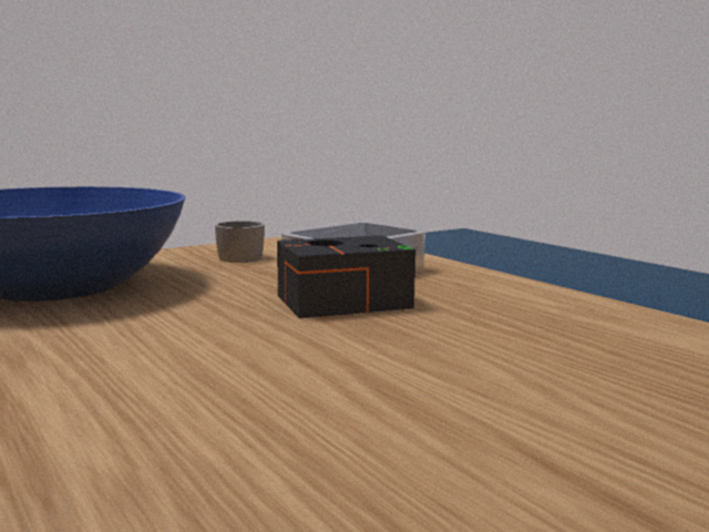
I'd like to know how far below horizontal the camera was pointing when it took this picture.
About 12 degrees.
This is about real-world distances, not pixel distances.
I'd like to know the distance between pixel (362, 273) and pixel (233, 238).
About 18 cm.
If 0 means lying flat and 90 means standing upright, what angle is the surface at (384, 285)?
About 90 degrees.
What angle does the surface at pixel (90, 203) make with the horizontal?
About 67 degrees.
